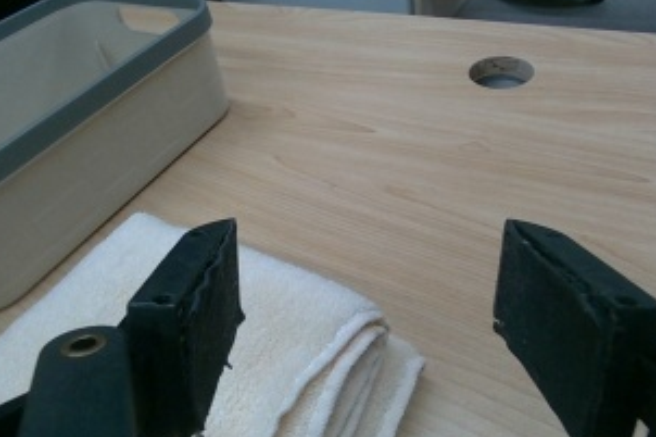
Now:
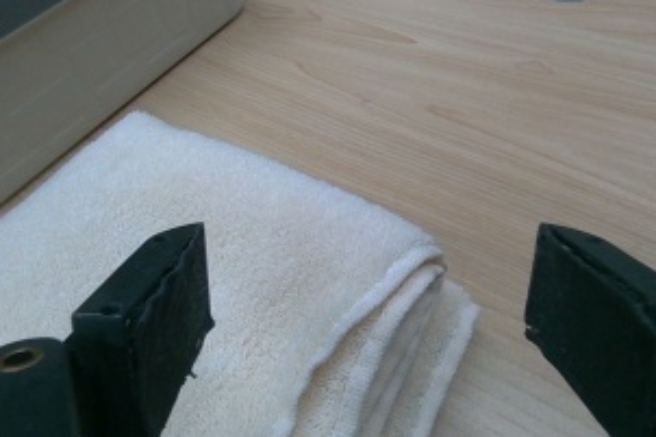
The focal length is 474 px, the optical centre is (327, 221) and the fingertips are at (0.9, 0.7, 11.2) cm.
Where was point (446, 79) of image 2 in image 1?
[400, 162]
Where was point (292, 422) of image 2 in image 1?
out of view
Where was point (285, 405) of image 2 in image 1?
out of view
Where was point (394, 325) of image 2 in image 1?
[342, 377]
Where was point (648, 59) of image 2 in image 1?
[568, 135]
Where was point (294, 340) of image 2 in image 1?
[266, 394]
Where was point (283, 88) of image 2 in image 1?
[263, 178]
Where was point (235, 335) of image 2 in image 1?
[221, 394]
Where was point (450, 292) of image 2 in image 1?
[400, 347]
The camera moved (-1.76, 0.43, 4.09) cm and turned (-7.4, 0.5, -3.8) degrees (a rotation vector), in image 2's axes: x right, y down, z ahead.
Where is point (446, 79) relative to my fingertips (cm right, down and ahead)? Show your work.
Match in image 1: (400, 162)
Lens distortion: small
With the camera's turn undone = (400, 162) rotated by (7.4, -0.5, 3.8) degrees = (403, 104)
Parallax in x = 403 − 446 = -43 px
Pixels from centre = 403 − 327 = 76 px
Depth = (focal length × move right − pixels from centre × move ahead) / parallax = (474 × (-1.76) − 76 × 4.09) / (-43) = (-834.24 − 310.84) / (-43) = -1145.08 / (-43) = 26.6 cm
Right of the camera = (x − centre x) × depth / focal length = (446 − 327) × 26.6 / 474 = 6.7 cm
Down from the camera = (y − centre y) × depth / focal length = (79 − 221) × 26.6 / 474 = -8.0 cm
From the fingertips = (right, down, depth) − fingertips = (6.7, -8.0, 26.6) − (0.9, 0.7, 11.2) = (5.8, -8.7, 15.4) cm
Between the fingers? no
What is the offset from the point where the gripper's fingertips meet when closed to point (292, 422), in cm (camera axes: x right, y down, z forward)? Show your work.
Match in image 1: out of view, so can't triangulate
Estimated depth ≈ 12.7 cm
Right of the camera = (x − centre x) × depth / focal length = (292 − 327) × 12.7 / 474 = -0.9 cm
Down from the camera = (y − centre y) × depth / focal length = (422 − 221) × 12.7 / 474 = 5.4 cm
From the fingertips = (right, down, depth) − fingertips = (-0.9, 5.4, 12.7) − (0.9, 0.7, 11.2) = (-1.8, 4.7, 1.5) cm
Between the fingers? no
